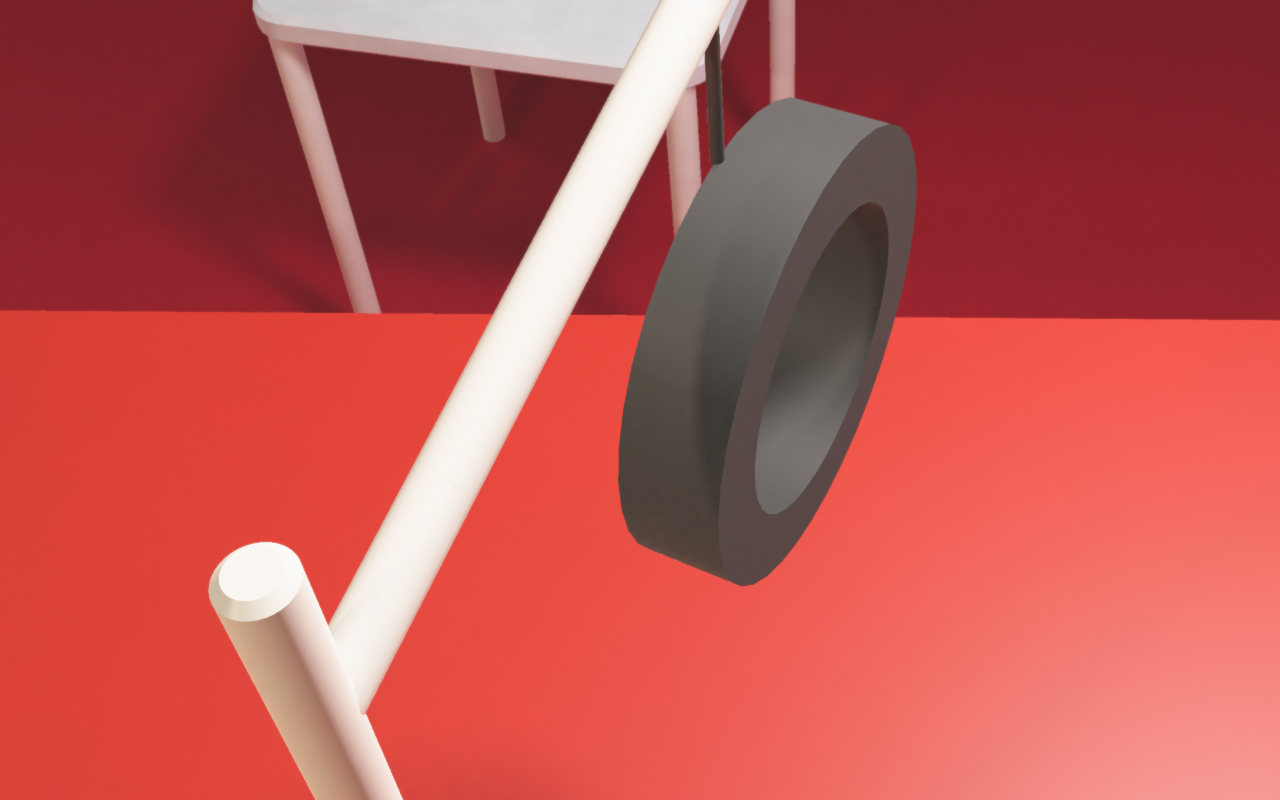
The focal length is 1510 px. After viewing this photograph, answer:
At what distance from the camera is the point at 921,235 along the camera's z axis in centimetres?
176.7

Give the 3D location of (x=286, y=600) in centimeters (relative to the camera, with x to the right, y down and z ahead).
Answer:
(-4.8, 2.7, 20.7)

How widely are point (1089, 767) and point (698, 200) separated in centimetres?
31.1

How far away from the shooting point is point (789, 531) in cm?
37.2

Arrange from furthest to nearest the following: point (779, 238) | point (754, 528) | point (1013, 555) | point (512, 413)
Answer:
1. point (1013, 555)
2. point (754, 528)
3. point (779, 238)
4. point (512, 413)

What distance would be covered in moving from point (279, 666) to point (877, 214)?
19.7cm

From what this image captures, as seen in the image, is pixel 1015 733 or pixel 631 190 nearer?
pixel 631 190

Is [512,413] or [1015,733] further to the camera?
[1015,733]

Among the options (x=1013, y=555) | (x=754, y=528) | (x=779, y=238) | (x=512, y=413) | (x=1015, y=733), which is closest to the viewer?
(x=512, y=413)

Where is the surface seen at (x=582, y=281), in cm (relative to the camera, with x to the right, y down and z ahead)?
(-1.0, -2.0, 26.0)

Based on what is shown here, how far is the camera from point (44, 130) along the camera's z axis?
202.1cm

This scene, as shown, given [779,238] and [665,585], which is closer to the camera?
[779,238]

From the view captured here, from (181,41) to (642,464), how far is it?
1995 mm

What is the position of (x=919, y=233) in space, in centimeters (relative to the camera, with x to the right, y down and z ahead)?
(32.8, -19.5, 176.9)

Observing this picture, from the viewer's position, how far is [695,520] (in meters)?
0.320

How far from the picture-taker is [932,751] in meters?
0.535

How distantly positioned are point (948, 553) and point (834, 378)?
22.3 cm

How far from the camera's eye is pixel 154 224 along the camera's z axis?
6.169 feet

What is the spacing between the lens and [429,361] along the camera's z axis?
67.6cm

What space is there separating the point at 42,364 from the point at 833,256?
0.450 m

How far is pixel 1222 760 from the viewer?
0.525m

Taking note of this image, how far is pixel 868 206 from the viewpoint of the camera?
355mm

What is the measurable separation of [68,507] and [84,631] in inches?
2.59
